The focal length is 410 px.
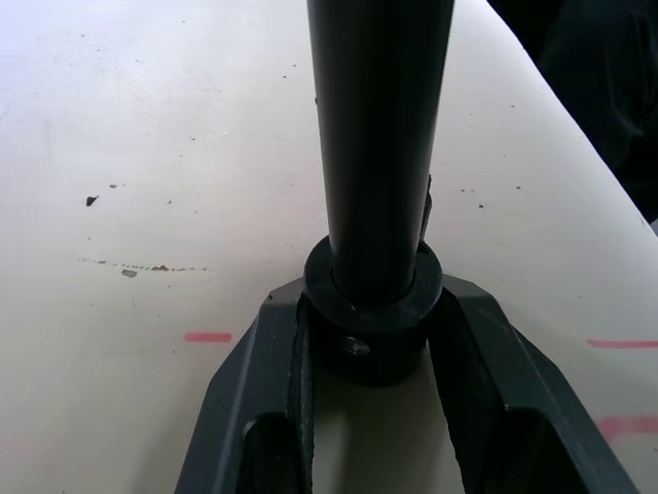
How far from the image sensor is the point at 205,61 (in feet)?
0.621

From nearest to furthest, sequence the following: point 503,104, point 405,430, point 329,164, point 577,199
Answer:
1. point 329,164
2. point 405,430
3. point 577,199
4. point 503,104

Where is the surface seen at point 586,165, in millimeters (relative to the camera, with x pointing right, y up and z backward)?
(94, 29, -148)

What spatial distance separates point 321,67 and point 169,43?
182 millimetres

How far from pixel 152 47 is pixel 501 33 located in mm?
180

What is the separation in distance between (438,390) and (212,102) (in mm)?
140

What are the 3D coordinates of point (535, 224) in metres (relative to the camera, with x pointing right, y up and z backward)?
(0.063, 0.006, -0.125)

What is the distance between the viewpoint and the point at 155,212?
0.411 ft

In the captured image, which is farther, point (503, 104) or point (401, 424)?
point (503, 104)

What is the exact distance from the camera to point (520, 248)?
119mm

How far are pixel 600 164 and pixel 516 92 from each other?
52mm

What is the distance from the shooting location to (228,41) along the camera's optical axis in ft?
0.663

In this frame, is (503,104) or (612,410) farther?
(503,104)

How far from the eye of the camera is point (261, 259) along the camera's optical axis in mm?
114

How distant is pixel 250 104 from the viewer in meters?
0.166

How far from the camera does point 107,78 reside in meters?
0.178

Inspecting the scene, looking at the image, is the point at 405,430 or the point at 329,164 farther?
the point at 405,430

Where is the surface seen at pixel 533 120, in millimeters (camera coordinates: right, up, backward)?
(83, 50, -166)

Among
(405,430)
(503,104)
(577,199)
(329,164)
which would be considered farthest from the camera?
(503,104)

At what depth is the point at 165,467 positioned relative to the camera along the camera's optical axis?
3.11 inches

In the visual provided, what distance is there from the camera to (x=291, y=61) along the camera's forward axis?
19.0 cm

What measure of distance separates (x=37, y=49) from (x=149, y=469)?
20.5 centimetres

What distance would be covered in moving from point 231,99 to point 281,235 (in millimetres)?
79
